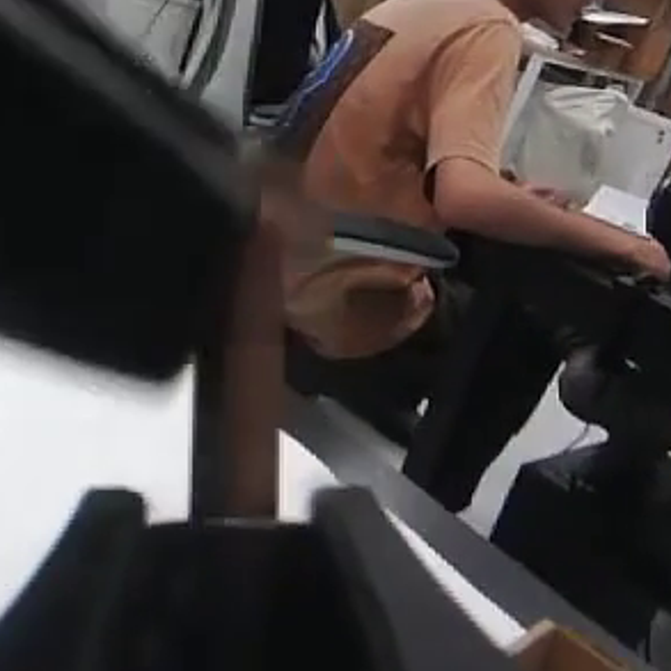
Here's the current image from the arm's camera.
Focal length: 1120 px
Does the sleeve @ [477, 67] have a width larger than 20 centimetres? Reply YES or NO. NO.
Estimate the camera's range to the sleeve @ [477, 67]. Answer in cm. ~150 centimetres.
